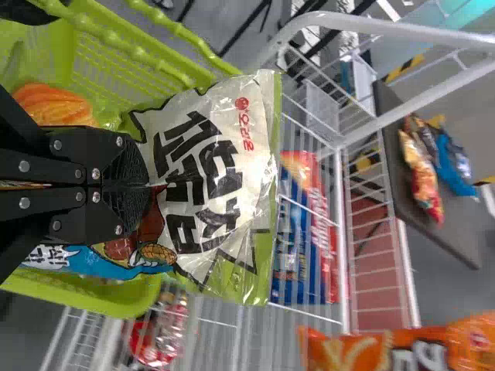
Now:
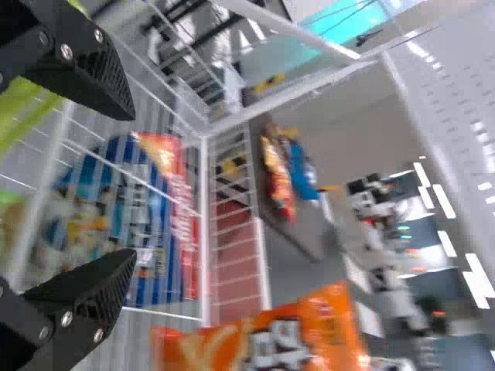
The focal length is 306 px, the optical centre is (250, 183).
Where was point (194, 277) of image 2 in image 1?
[333, 283]
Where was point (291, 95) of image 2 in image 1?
[432, 98]
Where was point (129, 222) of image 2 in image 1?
[276, 231]
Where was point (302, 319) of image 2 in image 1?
[449, 345]
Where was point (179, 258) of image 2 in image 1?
[319, 264]
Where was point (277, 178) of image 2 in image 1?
[420, 175]
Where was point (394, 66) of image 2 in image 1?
out of view
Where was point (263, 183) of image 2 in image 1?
[403, 181]
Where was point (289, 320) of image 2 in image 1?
[434, 343]
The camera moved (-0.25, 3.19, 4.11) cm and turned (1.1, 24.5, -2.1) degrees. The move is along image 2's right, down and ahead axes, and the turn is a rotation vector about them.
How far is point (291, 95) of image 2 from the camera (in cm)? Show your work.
In image 1: (432, 98)
Lens distortion: small
Corrected for the turn = (432, 98) rotated by (-1.1, -24.5, 2.1) degrees = (285, 119)
Shift in y = 119 − 95 = 24 px
Pixels from centre = 119 − 183 = -64 px
Depth = (focal length × move down − pixels from centre × move ahead) ÷ shift = (306 × 3.19 − (-64) × 4.11) ÷ 24 = (976.14 − (-263.04)) ÷ 24 = 1239.18 ÷ 24 = 51.6 cm
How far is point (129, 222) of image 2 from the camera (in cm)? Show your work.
In image 1: (276, 231)
Lens distortion: small
Corrected for the turn = (276, 231) rotated by (-1.1, -24.5, 2.1) degrees = (139, 239)
Shift in y = 239 − 222 = 17 px
Pixels from centre = 239 − 183 = 56 px
Depth = (focal length × move down − pixels from centre × move ahead) ÷ shift = (306 × 3.19 − 56 × 4.11) ÷ 17 = (976.14 − 230.16) ÷ 17 = 745.98 ÷ 17 = 43.9 cm
